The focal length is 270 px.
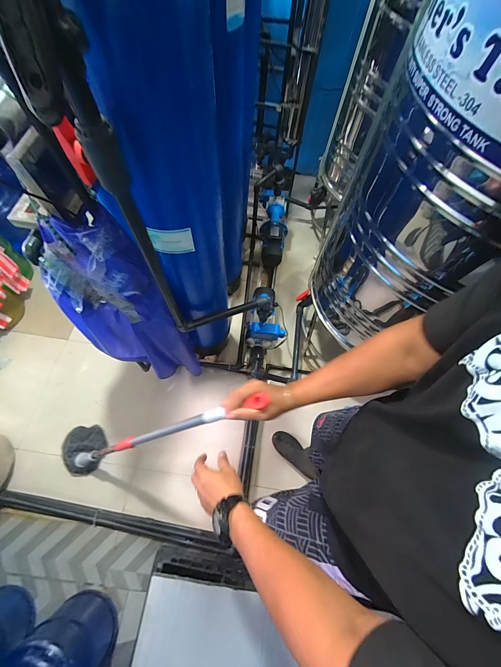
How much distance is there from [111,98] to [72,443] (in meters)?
1.360

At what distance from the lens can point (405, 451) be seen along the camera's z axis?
35.4 cm

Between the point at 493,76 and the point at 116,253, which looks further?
the point at 116,253

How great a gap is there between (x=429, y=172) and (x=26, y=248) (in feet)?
3.182

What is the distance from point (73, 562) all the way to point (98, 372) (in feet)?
2.869

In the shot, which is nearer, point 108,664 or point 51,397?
point 108,664

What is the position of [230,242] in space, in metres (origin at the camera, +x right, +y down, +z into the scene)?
(-0.103, -0.462, 1.364)

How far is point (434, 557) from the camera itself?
23.6 cm

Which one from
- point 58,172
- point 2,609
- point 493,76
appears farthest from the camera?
point 2,609

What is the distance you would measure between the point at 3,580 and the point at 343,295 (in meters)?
1.841

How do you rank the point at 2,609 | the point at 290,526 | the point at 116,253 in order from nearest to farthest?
the point at 290,526
the point at 116,253
the point at 2,609

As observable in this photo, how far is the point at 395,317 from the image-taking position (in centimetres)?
99.6

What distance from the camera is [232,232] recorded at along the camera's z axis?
1333mm

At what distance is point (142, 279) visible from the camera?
0.808 m

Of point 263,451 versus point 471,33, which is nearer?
point 471,33

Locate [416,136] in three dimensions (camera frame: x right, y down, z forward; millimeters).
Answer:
(374, -444, 608)

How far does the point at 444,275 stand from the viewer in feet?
2.535

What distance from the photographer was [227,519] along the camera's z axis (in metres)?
0.444

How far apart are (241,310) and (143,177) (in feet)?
1.871

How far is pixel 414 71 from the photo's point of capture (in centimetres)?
56.8

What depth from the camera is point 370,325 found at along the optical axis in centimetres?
106.0

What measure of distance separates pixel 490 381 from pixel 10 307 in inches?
78.70

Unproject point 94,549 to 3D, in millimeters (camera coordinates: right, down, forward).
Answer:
(-672, 932, 1163)
